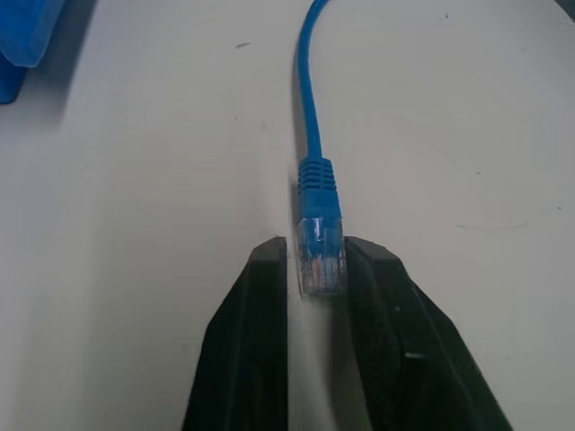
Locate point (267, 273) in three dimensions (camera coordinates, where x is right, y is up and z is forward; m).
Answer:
(-0.004, -0.012, 0.076)

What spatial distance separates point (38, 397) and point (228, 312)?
5.7 centimetres

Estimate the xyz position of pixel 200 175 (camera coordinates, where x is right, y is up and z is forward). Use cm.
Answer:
(-2.8, 1.4, 11.3)

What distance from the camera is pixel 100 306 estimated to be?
0.094 metres

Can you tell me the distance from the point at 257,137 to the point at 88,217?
0.059m

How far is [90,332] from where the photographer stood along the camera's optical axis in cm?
9.1

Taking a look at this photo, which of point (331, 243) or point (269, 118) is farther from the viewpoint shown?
point (269, 118)

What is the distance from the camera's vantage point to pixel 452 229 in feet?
0.361

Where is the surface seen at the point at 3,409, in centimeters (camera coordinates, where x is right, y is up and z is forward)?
(-6.8, -4.6, 8.3)

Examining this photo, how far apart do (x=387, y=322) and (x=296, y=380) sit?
0.033 metres

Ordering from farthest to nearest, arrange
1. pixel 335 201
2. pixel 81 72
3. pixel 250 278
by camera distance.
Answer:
1. pixel 81 72
2. pixel 335 201
3. pixel 250 278

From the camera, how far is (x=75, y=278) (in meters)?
0.097

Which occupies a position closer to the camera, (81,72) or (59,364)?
(59,364)

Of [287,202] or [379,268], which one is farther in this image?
[287,202]

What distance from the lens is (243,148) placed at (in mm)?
118

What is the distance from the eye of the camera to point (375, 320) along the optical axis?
70 millimetres

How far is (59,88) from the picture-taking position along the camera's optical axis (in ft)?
0.426

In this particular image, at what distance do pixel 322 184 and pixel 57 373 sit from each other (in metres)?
0.085

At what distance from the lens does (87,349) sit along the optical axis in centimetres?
8.9

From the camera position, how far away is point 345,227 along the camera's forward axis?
10.7cm

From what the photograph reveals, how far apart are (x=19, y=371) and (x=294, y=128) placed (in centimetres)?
10.4

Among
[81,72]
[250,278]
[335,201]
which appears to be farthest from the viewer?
[81,72]
